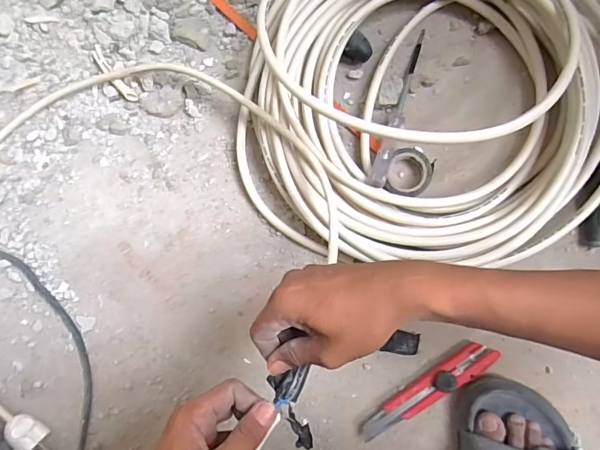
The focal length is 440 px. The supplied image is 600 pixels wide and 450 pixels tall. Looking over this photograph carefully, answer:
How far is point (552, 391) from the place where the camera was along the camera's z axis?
1.542ft

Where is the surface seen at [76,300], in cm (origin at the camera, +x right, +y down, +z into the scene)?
(-26.8, 9.1, 53.4)

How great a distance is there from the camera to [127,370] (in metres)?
0.521

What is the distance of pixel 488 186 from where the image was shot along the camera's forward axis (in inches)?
18.54

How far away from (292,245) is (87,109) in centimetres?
30.9

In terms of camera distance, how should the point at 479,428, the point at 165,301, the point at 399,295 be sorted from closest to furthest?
the point at 399,295 → the point at 479,428 → the point at 165,301

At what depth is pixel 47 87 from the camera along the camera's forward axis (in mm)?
559

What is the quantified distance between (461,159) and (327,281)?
278 millimetres

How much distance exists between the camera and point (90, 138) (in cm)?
55.0

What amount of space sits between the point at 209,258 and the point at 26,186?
0.251 m

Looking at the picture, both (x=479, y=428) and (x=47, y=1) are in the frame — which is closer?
(x=479, y=428)

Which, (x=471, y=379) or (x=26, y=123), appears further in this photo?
(x=26, y=123)

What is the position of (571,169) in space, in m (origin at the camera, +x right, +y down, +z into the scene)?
(0.265, -0.054, 0.433)

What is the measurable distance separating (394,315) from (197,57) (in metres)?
0.414

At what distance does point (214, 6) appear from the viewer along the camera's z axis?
54.6 cm

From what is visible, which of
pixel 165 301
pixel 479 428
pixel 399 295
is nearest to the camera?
pixel 399 295

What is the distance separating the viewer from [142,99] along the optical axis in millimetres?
541

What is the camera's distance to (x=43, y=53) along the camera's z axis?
0.566 m

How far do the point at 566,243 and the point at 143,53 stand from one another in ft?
1.779

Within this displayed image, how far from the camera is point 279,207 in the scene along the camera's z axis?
52.0 centimetres

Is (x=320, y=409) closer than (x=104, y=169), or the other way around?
(x=320, y=409)

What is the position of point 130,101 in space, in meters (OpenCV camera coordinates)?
(-0.208, -0.151, 0.543)

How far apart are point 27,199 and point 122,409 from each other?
0.925 ft
